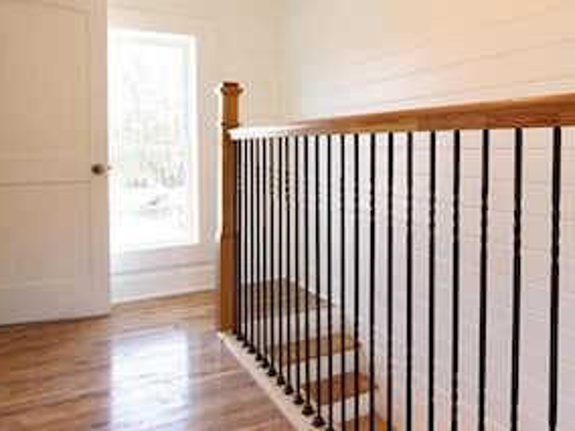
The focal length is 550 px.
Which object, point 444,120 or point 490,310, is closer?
point 444,120

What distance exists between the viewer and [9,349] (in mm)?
3376

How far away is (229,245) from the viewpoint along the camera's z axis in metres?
3.18

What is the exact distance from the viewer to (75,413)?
2.55 m

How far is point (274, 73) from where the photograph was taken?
4463 millimetres

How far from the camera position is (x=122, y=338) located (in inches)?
135

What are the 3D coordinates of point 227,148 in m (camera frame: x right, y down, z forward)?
(-0.29, -0.38, 3.08)

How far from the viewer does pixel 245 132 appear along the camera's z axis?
2731 millimetres

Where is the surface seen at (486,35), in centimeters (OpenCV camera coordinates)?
(87, -78, 221)

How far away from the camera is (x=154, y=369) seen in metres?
2.93

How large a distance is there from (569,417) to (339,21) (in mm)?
2675

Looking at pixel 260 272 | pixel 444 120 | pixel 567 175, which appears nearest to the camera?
pixel 444 120

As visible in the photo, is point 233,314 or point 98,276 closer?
point 233,314

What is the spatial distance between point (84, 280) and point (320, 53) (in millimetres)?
2111

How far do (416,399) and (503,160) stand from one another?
155 cm

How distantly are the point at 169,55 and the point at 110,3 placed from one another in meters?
0.54

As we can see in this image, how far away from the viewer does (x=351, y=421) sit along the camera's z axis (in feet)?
9.77

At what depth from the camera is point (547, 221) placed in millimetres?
2016

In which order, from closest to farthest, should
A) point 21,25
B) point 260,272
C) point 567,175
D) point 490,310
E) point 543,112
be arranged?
point 543,112, point 567,175, point 490,310, point 260,272, point 21,25

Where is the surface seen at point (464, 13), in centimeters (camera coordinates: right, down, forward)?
(82, -93, 235)

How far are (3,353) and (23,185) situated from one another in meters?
0.99

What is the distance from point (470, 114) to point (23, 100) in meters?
3.22

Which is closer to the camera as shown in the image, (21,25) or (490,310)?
(490,310)
